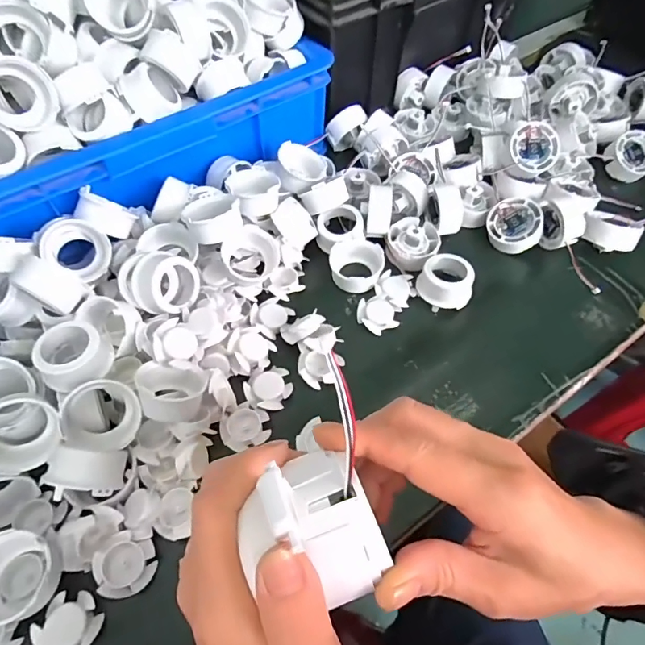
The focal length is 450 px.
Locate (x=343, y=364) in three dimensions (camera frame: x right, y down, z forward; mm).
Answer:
(19, 38, 410)

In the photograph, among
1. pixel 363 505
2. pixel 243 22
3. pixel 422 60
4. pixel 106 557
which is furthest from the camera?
pixel 422 60

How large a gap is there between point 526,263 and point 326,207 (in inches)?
8.70

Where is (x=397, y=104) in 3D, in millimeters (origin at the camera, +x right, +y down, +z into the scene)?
(98, -288, 601)

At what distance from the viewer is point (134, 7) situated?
0.440m

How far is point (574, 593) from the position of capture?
183 mm

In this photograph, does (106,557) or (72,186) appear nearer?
(106,557)

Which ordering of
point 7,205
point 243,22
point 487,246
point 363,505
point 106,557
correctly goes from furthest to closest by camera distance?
point 487,246 > point 243,22 > point 7,205 > point 106,557 > point 363,505

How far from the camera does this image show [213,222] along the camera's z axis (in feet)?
1.325

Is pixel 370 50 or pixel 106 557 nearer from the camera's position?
pixel 106 557

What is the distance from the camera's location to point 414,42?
621 millimetres

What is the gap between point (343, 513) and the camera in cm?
16.9

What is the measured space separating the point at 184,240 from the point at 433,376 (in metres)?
0.273

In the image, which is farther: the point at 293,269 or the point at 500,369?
the point at 293,269

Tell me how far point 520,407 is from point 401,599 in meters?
0.271

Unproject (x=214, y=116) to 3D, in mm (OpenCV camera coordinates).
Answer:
(-105, -201, 444)

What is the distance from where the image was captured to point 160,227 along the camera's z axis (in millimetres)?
436

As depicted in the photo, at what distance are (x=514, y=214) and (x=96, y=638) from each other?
50.8cm

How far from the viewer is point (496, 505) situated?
0.173 meters

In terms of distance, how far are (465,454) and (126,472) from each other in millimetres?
262

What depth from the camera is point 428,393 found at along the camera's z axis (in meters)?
0.405

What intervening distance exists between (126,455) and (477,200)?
42.5 cm

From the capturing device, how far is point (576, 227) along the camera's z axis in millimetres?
462
